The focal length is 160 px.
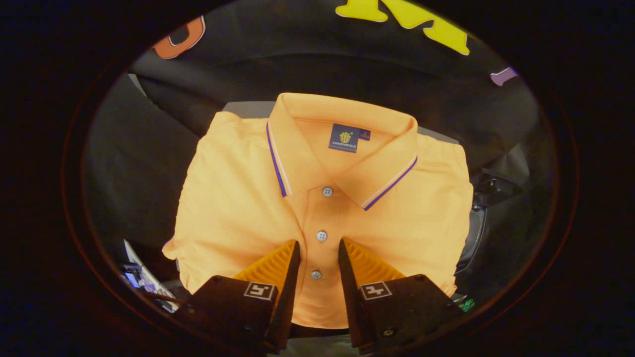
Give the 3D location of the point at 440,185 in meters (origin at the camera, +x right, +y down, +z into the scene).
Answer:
(0.141, 0.006, 0.151)

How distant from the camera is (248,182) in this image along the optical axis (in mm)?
151

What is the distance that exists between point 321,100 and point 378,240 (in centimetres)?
16.8

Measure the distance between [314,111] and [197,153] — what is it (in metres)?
0.166

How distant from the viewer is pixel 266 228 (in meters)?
0.138

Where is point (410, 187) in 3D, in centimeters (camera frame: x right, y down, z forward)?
(9.2, 0.8, 14.9)

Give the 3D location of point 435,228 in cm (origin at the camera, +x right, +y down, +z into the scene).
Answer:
(12.4, 6.0, 13.5)

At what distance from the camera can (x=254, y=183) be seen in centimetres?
15.1

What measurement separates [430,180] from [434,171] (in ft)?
0.053

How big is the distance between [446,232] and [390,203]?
89 mm

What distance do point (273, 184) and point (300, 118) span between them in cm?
8.6

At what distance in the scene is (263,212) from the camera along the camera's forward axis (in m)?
0.142

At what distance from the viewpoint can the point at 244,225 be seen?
13.8 cm

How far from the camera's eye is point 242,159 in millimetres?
160

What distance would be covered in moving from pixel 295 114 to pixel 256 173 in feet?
0.273

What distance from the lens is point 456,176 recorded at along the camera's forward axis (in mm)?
151

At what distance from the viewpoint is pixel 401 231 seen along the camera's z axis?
0.137 m

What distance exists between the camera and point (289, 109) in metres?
0.155
